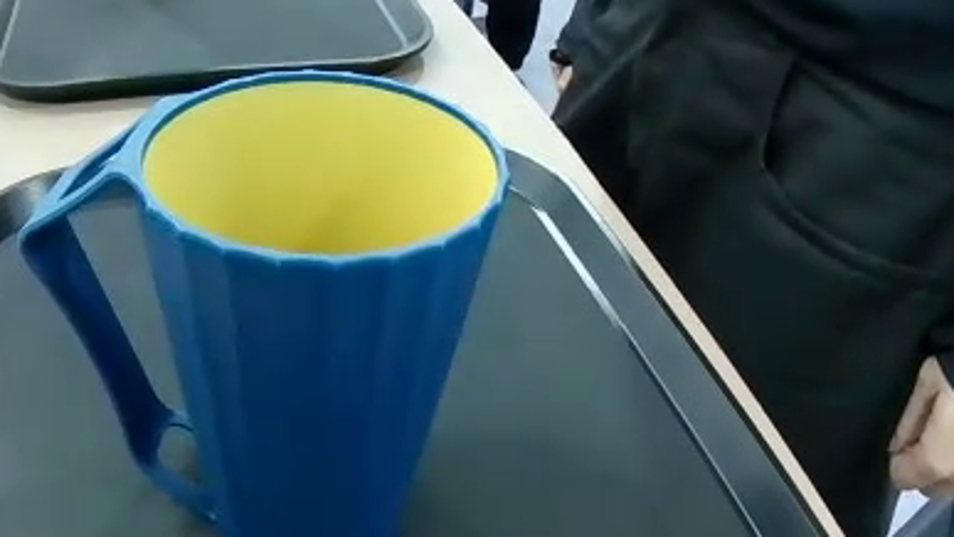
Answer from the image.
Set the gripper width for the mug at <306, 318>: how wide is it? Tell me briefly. Just about 10.3 cm.
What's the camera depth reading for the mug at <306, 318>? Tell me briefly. 16.7 cm from the camera.
